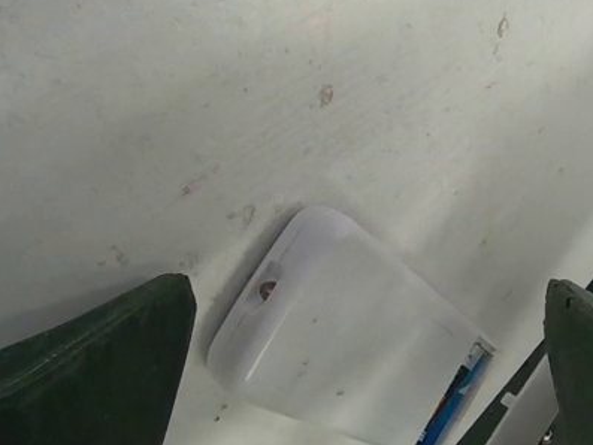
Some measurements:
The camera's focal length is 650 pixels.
The photo places point (175, 380) at a depth of 5.6 inches.
The photo places point (463, 190) at a depth of 8.8 inches.
The photo places point (362, 109) at a depth of 7.0 inches.
The photo places point (395, 321) at a depth of 7.6 inches.
The photo places point (214, 32) at a depth of 5.6 inches.
The photo places point (247, 333) at a depth of 6.4 inches.
From the lens, point (123, 420) is about 4.6 inches away.
